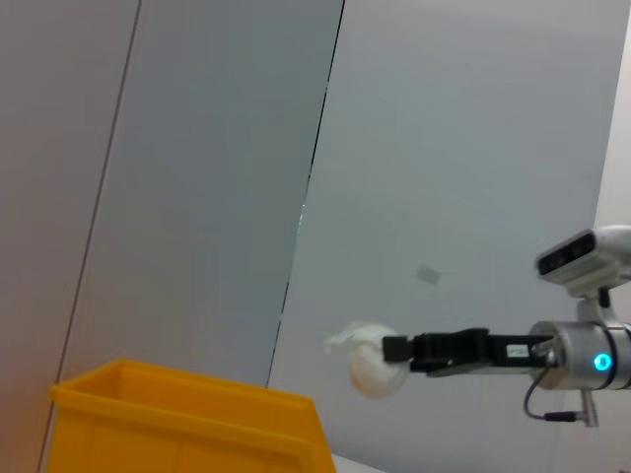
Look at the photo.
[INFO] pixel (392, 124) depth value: 88.5 centimetres
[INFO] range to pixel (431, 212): 86.0 centimetres
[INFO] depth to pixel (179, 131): 60.4 centimetres
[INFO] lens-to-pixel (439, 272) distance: 84.8 centimetres
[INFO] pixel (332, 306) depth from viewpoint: 87.7 centimetres
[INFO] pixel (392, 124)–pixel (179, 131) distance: 38.2 centimetres
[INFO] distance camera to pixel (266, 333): 85.6 centimetres
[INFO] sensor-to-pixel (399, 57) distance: 89.1 centimetres
